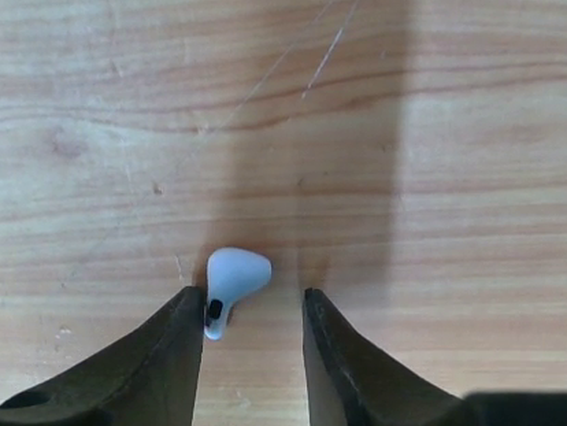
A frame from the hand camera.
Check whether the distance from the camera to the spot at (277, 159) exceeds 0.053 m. yes
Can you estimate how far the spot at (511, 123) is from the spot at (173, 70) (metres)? 0.079 m
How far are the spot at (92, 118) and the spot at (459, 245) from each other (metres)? 0.098 m
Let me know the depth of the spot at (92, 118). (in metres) 0.127 m
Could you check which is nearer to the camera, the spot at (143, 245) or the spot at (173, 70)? the spot at (173, 70)
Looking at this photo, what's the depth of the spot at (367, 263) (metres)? 0.144 m
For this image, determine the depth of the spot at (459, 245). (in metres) 0.140 m
